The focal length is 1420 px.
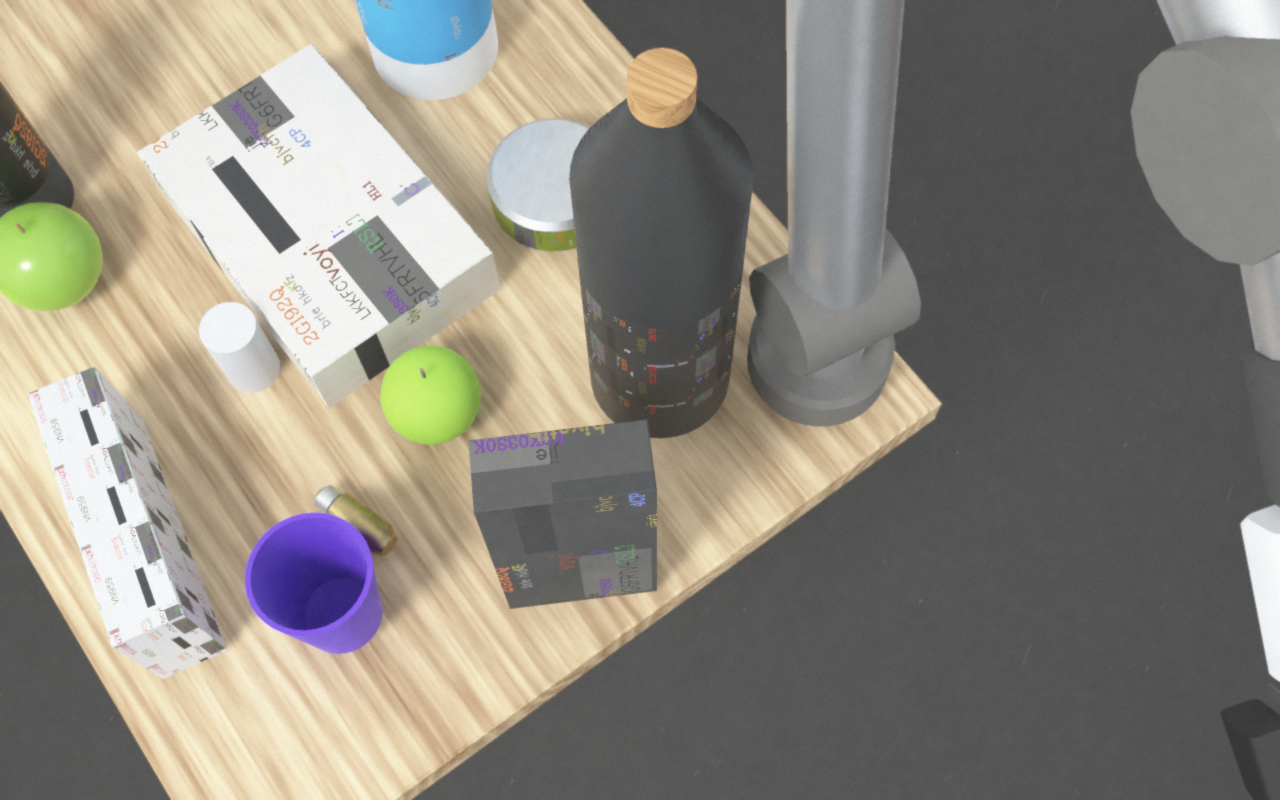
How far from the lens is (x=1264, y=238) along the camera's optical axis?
40.3 cm

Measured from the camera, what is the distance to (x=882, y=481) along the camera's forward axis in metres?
1.72

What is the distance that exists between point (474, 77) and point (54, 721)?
3.387 feet

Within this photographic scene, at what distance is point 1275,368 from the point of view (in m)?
0.43

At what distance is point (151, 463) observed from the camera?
0.84 metres

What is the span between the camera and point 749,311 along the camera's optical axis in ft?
2.98

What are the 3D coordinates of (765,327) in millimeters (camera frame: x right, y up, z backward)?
(73, 42, -828)

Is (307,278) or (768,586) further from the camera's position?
(768,586)

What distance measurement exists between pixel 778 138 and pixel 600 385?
3.726ft

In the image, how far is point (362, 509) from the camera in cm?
83.8

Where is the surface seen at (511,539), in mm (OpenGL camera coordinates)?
(-65, -70, -711)

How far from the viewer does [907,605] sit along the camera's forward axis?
165.5cm

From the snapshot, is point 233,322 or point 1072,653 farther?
point 1072,653

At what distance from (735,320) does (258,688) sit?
34.6 cm

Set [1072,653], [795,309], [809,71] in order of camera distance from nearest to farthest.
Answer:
1. [809,71]
2. [795,309]
3. [1072,653]

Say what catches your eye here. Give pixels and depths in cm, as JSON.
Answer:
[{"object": "box", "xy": [322, 223], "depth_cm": 87.8}]

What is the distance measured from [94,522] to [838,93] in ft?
1.49

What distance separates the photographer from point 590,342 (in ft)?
2.64
